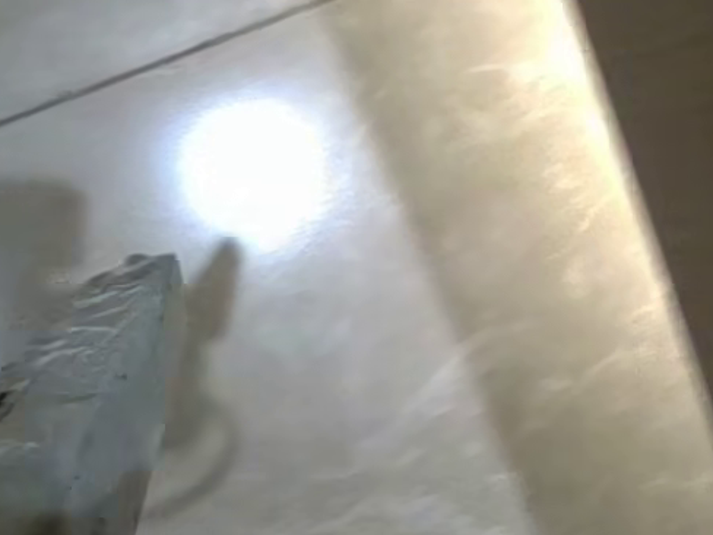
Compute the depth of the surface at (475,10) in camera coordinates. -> ~26.0 inches
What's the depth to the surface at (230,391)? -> ~25.3 inches
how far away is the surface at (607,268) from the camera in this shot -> ~27.2 inches
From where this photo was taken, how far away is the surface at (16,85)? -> ~23.9 inches
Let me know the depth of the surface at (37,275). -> ~24.2 inches
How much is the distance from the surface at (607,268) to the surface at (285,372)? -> ~9.7 inches
